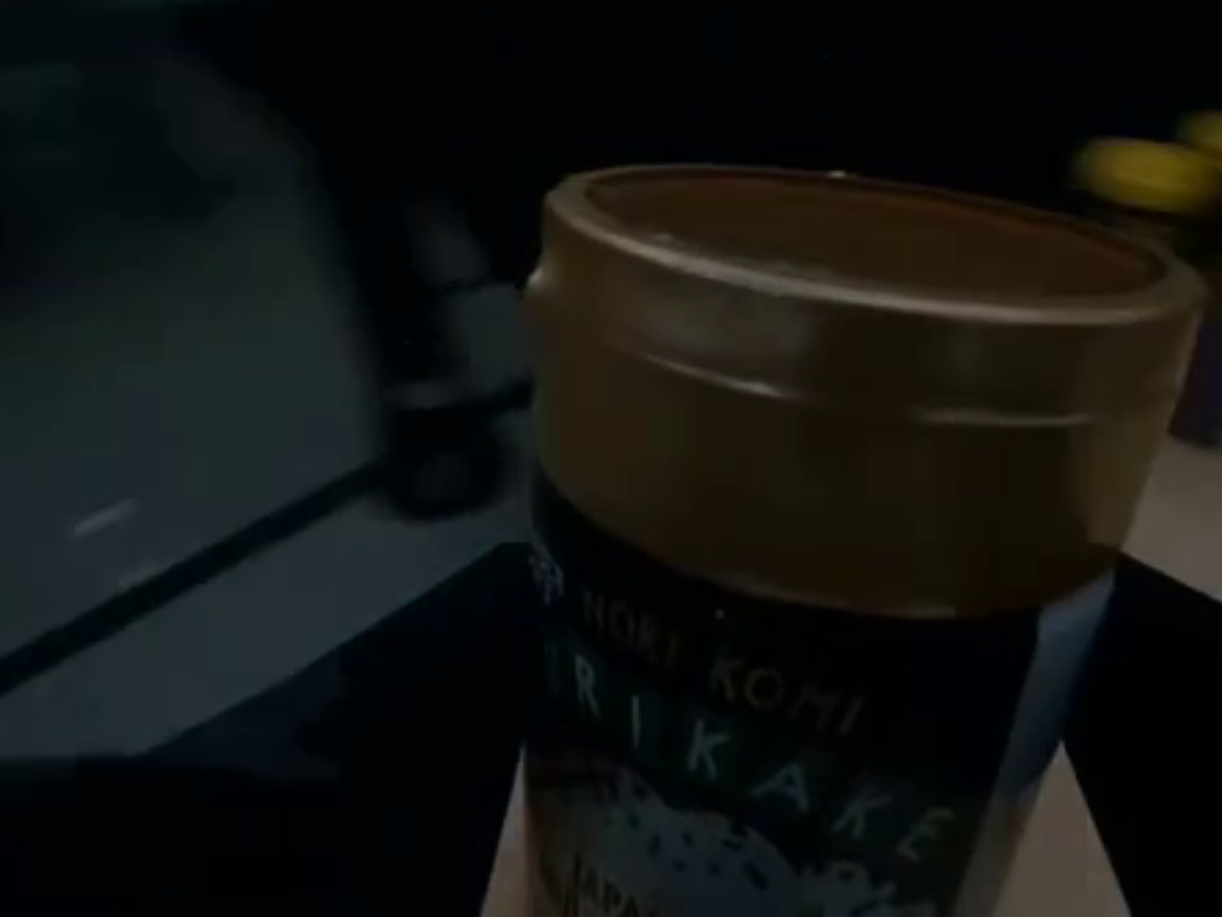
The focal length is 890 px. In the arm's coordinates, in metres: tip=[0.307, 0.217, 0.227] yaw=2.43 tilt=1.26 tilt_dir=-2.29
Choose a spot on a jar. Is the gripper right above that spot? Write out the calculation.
Jar: at (835, 477)
Spot straight below the gripper: below the picture
Gap right in the picture ~ -0.001 m
Gap up in the picture ~ -0.027 m (measured parallel to the ground, though from here the point appears above the landing spot)
Picture right, in the arm's axes = (cos(yaw), sin(yaw)) = (cos(2.43), sin(2.43)) = (-0.757, 0.653)
Picture up, in the arm's axes = (-sin(yaw), cos(yaw)) = (-0.653, -0.757)
Move = gap right * picture right + gap up * picture up = -0.001 * (-0.757, 0.653) + (-0.027) * (-0.653, -0.757) = (0.018, 0.020) m
New position = tip + move = (0.307, 0.217) + (0.018, 0.020) = (0.325, 0.237) m
Length of the move = sqrt(0.018**2 + 0.020**2) = 0.027 m
Lined up (within 0.02 m)? 0.027 >= 0.02, so no
